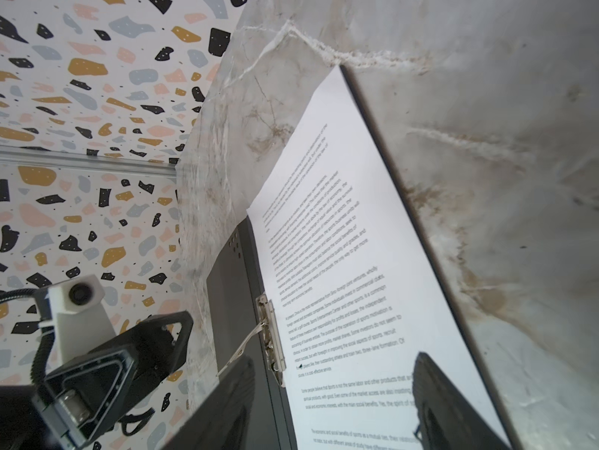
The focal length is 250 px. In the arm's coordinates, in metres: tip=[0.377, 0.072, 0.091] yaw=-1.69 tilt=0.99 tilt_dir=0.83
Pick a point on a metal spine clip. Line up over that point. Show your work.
Metal spine clip: at (265, 311)
Where the gripper would land: (434, 322)
Offset right in the image ≈ -0.215 m
Offset up in the image ≈ -0.041 m (as if seen from straight overhead; perspective puts the point's pixel above the landing spot)
Image right, in the arm's axes = (cos(yaw), sin(yaw)) = (cos(-1.69), sin(-1.69)) = (-0.119, -0.993)
Image up, in the arm's axes = (-sin(yaw), cos(yaw)) = (0.993, -0.119)
Move = offset right × image right + offset up × image up = -0.215 × (-0.119, -0.993) + (-0.041) × (0.993, -0.119) = (-0.015, 0.218) m
Goal = tip + move = (0.377, 0.072) + (-0.015, 0.218) = (0.362, 0.290) m
Length of the move = √((-0.015)² + 0.218²) = 0.219 m
Lined up before the move (within 0.02 m)? 0.219 ≥ 0.02, so no
